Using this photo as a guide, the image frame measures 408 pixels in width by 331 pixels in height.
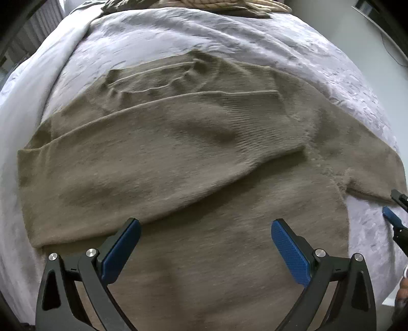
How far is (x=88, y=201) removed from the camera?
13.7 cm

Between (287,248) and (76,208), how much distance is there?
0.20 meters

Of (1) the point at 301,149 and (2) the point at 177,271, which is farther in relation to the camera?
(1) the point at 301,149

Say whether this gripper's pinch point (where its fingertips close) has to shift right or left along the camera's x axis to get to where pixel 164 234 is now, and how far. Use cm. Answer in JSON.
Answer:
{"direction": "left", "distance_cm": 3.7}

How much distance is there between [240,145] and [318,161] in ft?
0.35

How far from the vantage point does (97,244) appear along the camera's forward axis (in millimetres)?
127

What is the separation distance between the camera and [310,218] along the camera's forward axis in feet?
0.47

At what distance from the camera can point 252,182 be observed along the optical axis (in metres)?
0.15

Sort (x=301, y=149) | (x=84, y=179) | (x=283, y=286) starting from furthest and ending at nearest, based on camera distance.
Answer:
(x=301, y=149) → (x=84, y=179) → (x=283, y=286)

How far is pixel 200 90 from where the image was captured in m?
0.17

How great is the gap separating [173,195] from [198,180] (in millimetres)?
27

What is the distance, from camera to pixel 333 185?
0.503ft

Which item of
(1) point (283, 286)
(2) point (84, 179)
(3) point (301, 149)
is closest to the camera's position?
(1) point (283, 286)

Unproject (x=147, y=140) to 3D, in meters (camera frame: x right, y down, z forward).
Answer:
(-0.060, -0.034, 0.155)

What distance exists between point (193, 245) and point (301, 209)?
0.387 ft

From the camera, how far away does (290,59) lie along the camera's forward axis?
188mm

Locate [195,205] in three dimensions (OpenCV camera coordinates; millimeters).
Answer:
(-9, 29, 144)

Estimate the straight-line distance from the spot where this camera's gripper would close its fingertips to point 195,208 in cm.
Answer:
1.5

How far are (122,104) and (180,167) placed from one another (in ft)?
0.37

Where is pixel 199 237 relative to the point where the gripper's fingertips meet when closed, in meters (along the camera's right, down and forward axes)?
(-0.005, 0.023, 0.005)

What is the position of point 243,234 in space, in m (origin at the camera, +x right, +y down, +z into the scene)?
(0.037, 0.057, 0.137)

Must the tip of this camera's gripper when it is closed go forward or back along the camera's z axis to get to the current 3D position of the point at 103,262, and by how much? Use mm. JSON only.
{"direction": "back", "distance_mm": 72}

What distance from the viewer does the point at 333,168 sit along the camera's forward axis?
160mm

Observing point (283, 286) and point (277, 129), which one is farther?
point (277, 129)

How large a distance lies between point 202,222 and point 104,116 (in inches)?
6.72

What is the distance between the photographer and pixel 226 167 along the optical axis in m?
0.15
